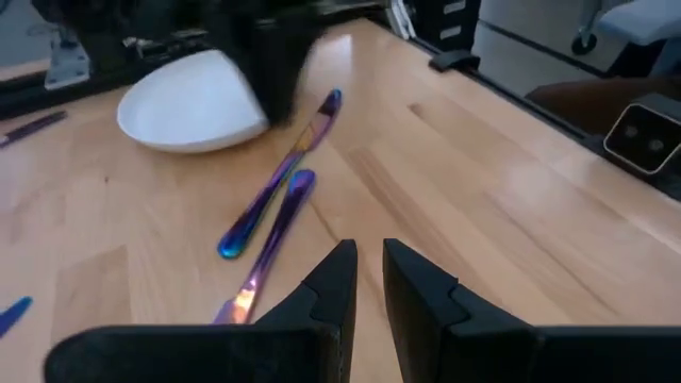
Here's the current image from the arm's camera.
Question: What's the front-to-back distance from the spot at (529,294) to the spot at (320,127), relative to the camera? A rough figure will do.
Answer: 136 mm

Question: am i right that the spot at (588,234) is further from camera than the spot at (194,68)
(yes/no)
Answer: No

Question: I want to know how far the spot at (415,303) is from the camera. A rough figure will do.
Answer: 76 mm

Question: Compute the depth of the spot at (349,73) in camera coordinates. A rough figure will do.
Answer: 412 mm

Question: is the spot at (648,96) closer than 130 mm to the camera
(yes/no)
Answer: No

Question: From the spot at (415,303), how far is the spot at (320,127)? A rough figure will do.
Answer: 284 mm

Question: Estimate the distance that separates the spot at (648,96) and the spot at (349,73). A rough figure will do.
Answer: 280 mm

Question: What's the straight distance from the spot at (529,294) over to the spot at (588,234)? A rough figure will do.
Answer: 68 mm

